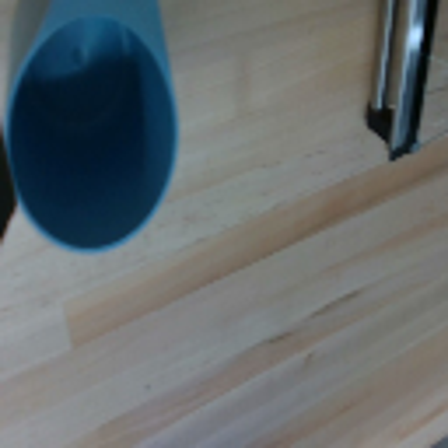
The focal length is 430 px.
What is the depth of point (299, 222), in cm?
40.4
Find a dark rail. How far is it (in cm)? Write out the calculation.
Position in the image: (404, 75)
Edge pixels: (371, 75), (424, 81)
Apparent size = sqrt((424 - 371)^2 + (81 - 75)^2) = 53 px
True size ≈ 4.3 cm
Depth = focal length * true size / apparent size = 430 * 4.3 / 53 = 34.9 cm
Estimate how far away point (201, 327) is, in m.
0.40
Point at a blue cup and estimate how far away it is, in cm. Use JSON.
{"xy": [92, 131], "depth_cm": 30.0}
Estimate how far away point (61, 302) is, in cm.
33.5
